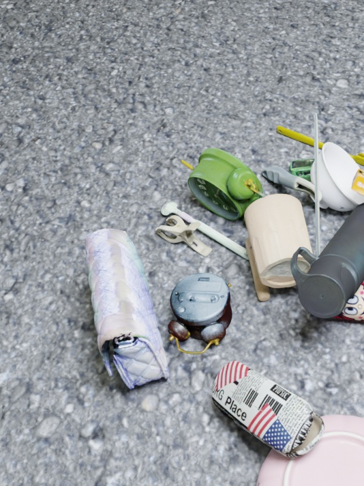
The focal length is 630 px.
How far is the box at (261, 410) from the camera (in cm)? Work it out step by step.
Opposite edges: (216, 376), (316, 442)
Actual size ≈ 13.9 cm
Size in pixels = √((316 − 216)² + (442 − 376)²) = 120 px
Depth = focal length × actual size ÷ size in pixels = 630 × 13.9 ÷ 120 = 73.0 cm
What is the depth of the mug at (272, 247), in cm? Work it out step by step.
Opposite edges: (268, 195), (289, 287)
Actual size ≈ 13.3 cm
Size in pixels = √((289 − 268)² + (287 − 195)²) = 94 px
Depth = focal length × actual size ÷ size in pixels = 630 × 13.3 ÷ 94 = 89.1 cm
